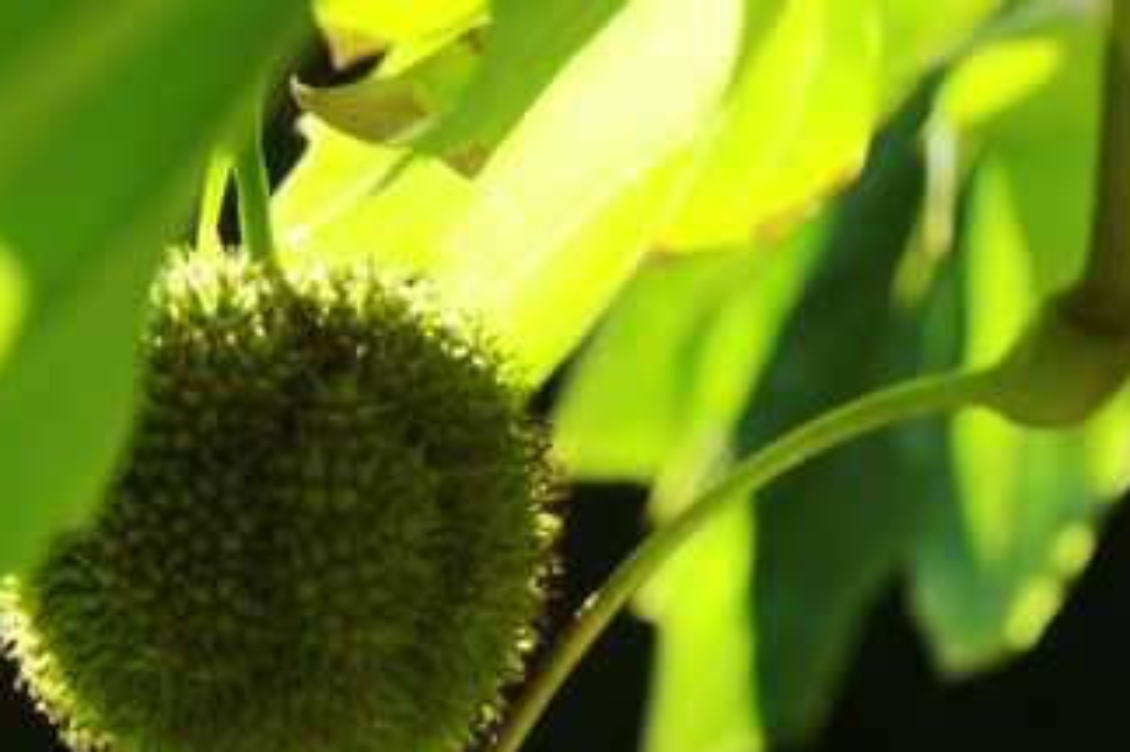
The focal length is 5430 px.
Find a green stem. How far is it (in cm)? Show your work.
Pixel: (1117, 194)
Edges: (1110, 327), (1121, 40)
Apparent span = √((1121 - 1110)² + (327 - 40)²) = 287 px
True span ≈ 1.3 cm
Distance from the camera = focal length · true span / apparent span = 5430 · 1.3 / 287 = 24.6 cm
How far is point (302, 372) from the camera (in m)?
0.273
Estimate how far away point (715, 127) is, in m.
0.275
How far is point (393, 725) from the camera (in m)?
0.279
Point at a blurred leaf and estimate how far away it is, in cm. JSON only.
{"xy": [799, 526], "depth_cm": 32.9}
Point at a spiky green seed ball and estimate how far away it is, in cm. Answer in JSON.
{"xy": [295, 550], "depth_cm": 26.9}
